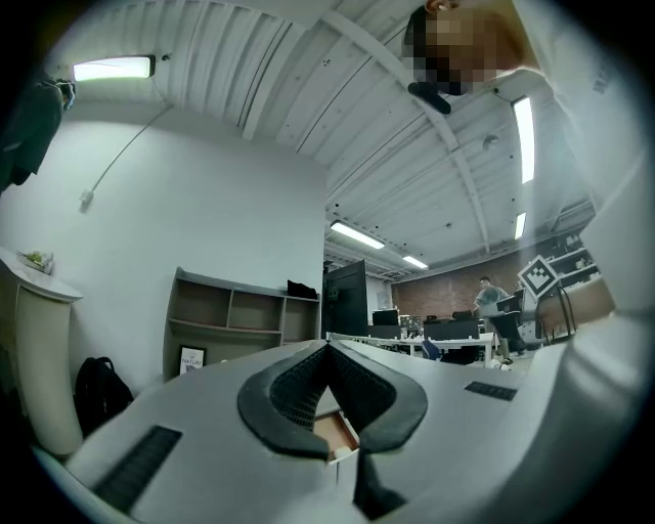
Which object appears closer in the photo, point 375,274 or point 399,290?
point 375,274

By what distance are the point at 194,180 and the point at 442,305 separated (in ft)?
20.21

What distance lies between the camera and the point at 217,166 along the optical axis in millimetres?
972

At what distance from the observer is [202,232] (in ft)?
2.70

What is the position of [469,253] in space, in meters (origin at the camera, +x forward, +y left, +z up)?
(3.819, -4.518, 0.264)

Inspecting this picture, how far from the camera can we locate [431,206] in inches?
90.06

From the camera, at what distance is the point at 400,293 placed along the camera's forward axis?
5449mm

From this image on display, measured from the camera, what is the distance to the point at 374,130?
1.30 m

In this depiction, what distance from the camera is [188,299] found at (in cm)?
68.5

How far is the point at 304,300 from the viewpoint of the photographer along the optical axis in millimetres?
1015

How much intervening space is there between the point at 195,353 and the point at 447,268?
5999 millimetres

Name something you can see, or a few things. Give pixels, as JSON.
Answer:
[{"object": "drawer", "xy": [330, 431]}]

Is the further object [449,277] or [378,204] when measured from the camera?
[449,277]

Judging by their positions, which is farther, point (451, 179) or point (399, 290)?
point (399, 290)

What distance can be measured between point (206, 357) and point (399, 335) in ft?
9.03

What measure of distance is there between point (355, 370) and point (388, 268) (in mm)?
4924

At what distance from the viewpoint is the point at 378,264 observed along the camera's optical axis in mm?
4340

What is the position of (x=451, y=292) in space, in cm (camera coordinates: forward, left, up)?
(406.9, -402.0, -97.7)
